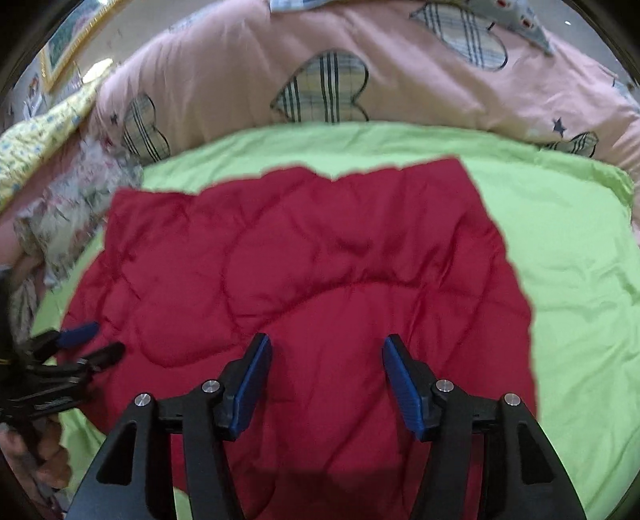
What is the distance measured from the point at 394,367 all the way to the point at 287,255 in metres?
0.093

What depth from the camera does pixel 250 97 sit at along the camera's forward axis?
0.350 metres

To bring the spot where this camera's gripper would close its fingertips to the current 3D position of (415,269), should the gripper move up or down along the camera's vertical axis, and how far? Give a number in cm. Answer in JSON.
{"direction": "up", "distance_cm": 3.9}

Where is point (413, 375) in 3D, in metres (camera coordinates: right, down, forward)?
(0.033, 0.038, 0.082)

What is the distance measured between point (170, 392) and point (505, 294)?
0.204m

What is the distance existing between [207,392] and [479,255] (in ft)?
0.540

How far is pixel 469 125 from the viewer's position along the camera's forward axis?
1.041ft

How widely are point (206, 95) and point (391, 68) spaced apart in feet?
1.102

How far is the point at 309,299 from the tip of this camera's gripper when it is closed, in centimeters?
2.8

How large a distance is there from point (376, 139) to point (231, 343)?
14.64 inches

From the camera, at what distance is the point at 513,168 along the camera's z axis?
0.943 feet

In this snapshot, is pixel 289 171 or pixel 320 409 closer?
pixel 320 409

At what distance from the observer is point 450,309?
4.93 inches

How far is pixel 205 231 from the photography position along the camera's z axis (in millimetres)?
182

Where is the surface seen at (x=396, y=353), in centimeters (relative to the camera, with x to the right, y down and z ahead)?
(3.1, 3.4, 9.8)

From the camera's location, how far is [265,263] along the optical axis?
0.504ft

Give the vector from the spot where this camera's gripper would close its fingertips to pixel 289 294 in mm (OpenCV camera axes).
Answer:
(-21, -24, 13)

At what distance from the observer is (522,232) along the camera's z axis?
222 mm

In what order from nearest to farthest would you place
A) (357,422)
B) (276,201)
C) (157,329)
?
(357,422), (157,329), (276,201)

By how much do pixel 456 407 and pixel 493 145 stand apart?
0.442 m

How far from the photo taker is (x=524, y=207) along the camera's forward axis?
0.241 meters

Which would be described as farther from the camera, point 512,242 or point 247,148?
point 247,148

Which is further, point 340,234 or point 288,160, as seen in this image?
point 288,160

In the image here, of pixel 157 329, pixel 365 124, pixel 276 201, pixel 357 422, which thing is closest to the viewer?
pixel 357 422

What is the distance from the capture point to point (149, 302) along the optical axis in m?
0.148

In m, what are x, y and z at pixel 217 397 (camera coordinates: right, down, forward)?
(-0.034, 0.040, 0.068)

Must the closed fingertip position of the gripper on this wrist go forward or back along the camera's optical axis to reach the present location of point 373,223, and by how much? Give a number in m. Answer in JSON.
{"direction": "forward", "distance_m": 0.026}
